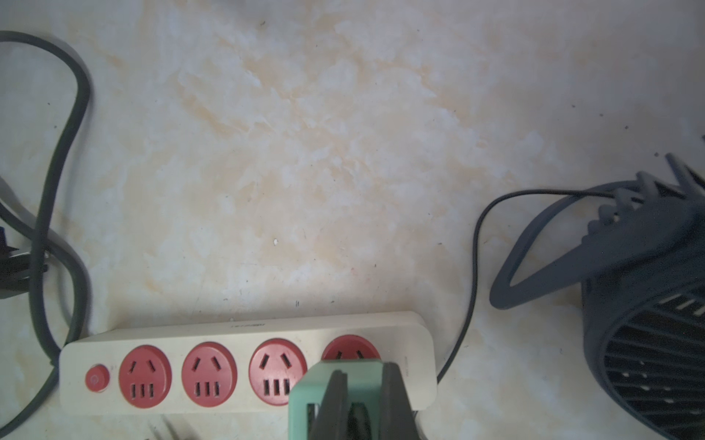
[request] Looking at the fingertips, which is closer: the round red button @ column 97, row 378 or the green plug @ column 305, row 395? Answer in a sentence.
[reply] Closest is the green plug.
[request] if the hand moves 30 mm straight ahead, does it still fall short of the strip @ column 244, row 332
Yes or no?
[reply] yes
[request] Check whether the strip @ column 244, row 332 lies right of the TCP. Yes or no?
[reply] no
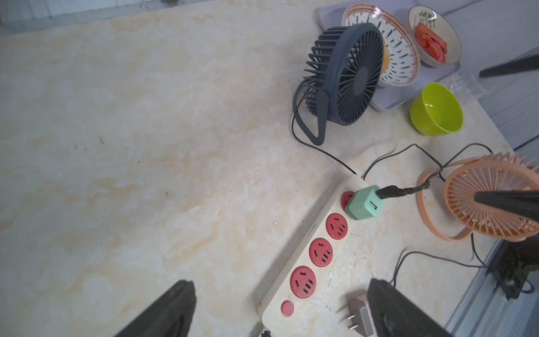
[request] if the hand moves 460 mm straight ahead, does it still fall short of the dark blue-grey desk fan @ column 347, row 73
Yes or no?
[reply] no
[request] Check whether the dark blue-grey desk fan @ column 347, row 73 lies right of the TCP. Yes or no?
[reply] yes
